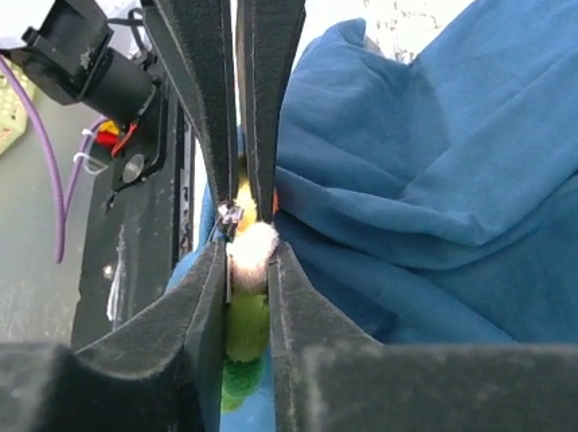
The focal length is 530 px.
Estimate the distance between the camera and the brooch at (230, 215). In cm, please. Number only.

13.4

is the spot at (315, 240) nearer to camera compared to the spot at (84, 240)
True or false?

True

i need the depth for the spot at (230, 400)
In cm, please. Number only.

13.2

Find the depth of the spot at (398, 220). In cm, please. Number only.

21.7

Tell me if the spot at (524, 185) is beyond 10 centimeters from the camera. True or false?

True

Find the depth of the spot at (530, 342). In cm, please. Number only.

22.2

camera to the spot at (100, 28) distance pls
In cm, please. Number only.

46.3

